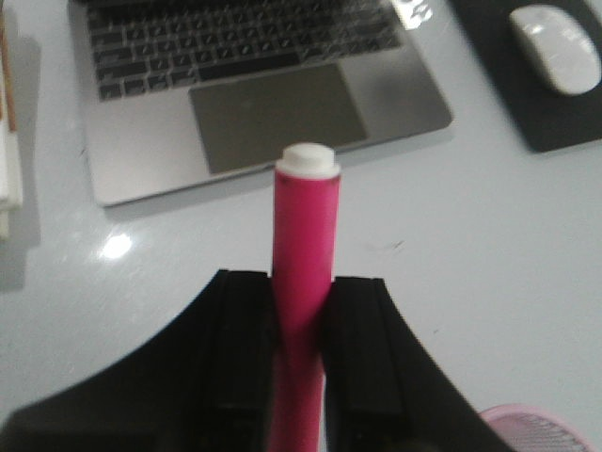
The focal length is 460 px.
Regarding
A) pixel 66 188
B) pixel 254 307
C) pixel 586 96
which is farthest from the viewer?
pixel 586 96

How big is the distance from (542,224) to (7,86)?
439 millimetres

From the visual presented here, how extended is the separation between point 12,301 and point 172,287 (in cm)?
10.3

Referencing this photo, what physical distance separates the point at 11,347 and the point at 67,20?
0.29 metres

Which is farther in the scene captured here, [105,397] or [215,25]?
[215,25]

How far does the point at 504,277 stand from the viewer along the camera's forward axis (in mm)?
358

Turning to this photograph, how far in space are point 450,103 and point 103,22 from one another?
12.69 inches

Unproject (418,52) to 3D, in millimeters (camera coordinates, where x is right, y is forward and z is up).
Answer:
(112, 446, 147)

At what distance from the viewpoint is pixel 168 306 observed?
319 millimetres

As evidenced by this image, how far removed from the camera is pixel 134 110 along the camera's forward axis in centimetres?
37.6

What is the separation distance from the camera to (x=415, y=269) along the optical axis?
353 mm

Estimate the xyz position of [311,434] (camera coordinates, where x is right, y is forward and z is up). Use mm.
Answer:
(3, 121, -60)

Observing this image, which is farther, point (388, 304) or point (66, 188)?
point (66, 188)

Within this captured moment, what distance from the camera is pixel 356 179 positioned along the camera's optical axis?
38.3 centimetres

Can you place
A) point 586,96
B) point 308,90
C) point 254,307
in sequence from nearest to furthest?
point 254,307
point 308,90
point 586,96

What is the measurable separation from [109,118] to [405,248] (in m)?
0.26

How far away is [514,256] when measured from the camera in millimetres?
368

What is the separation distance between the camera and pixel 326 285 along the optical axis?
0.349 ft

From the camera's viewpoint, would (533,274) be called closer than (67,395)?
No

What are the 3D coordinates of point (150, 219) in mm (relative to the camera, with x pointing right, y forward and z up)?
(-114, 346, -11)

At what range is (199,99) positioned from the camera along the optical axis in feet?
1.28

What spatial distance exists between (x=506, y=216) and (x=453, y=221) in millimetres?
47

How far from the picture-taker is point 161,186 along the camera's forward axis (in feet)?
1.15
